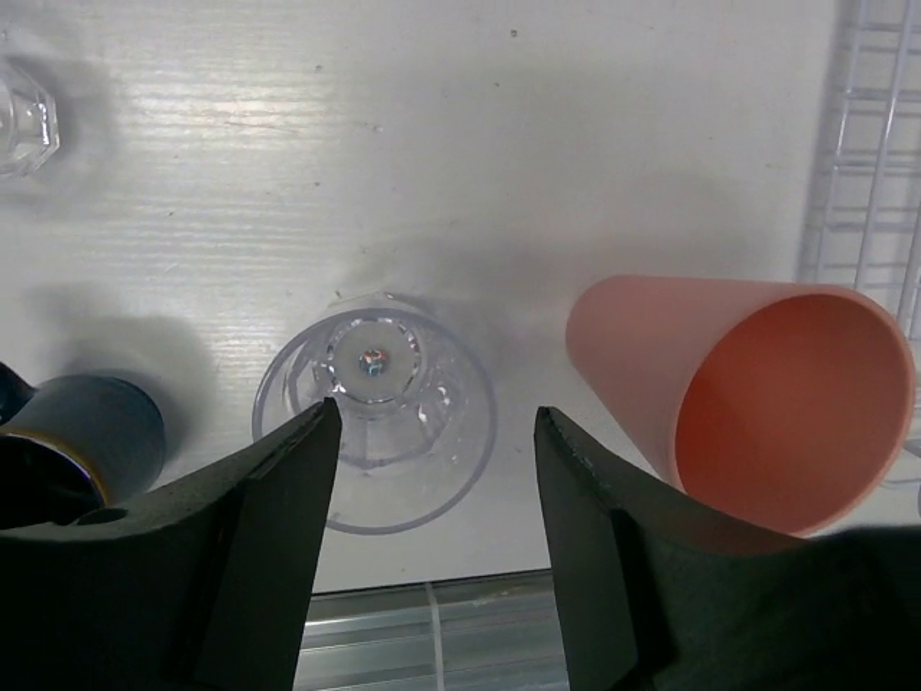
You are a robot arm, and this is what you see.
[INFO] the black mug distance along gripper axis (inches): 0.8
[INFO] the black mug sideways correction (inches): left: 5.1
